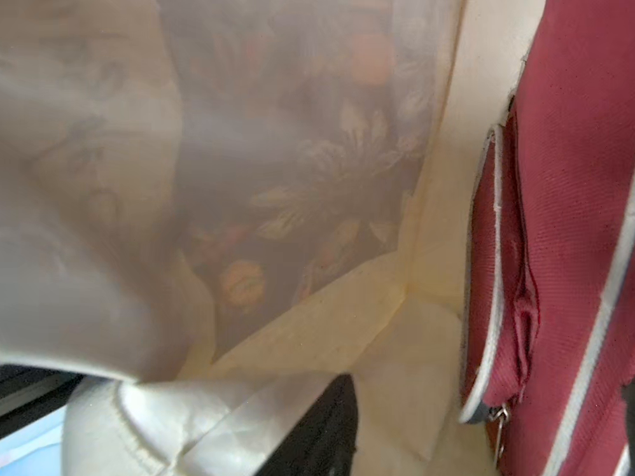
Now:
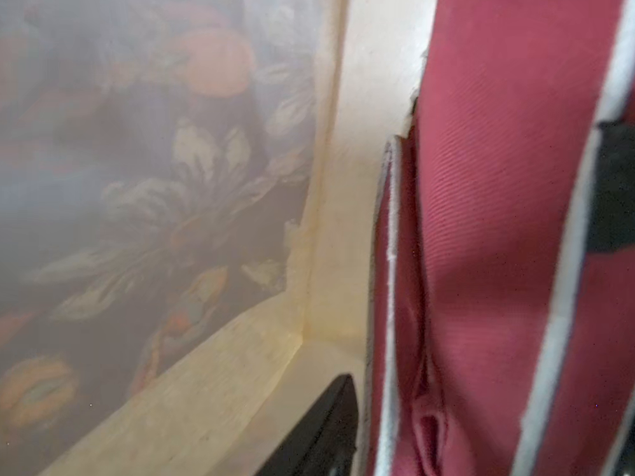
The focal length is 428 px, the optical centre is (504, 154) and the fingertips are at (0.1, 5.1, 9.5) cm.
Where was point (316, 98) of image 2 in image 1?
[434, 92]
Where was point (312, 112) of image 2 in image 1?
[431, 102]
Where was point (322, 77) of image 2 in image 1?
[440, 75]
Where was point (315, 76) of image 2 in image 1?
[435, 74]
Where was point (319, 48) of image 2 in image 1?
[440, 51]
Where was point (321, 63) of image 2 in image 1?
[440, 64]
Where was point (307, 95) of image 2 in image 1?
[428, 88]
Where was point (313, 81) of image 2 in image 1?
[433, 77]
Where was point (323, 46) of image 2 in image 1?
[443, 49]
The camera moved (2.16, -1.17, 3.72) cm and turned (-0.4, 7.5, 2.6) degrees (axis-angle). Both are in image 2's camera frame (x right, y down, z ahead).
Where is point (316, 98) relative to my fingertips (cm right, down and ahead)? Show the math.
Match in image 1: (434, 92)
Lens distortion: small
Without the rotation = (434, 92) rotated by (0.4, -7.5, -2.6) degrees = (372, 92)
Parallax in x = 372 - 316 = 56 px
Pixels from centre = 372 - 504 = -132 px
Depth = (focal length × move right - pixels from centre × move ahead) / parallax = (428 × 2.16 - (-132) × 3.72) / 56 = (924.48 - (-491.04)) / 56 = 1415.52 / 56 = 25.3 cm
Right of the camera ≈ -11.1 cm
Down from the camera ≈ -3.1 cm
From the fingertips = (right, down, depth) - fingertips = (-11.1, -3.1, 25.3) - (0.1, 5.1, 9.5) = (-11.2, -8.2, 15.8) cm
Between the fingers? no
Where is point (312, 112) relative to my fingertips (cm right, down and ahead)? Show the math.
Match in image 1: (431, 102)
Lens distortion: small
Without the rotation = (431, 102) rotated by (0.4, -7.5, -2.6) degrees = (369, 102)
Parallax in x = 369 - 312 = 57 px
Pixels from centre = 369 - 504 = -135 px
Depth = (focal length × move right - pixels from centre × move ahead) / parallax = (428 × 2.16 - (-135) × 3.72) / 57 = (924.48 - (-502.2)) / 57 = 1426.68 / 57 = 25.0 cm
Right of the camera ≈ -11.2 cm
Down from the camera ≈ -2.3 cm
From the fingertips = (right, down, depth) - fingertips = (-11.2, -2.3, 25.0) - (0.1, 5.1, 9.5) = (-11.3, -7.4, 15.5) cm
Between the fingers? no
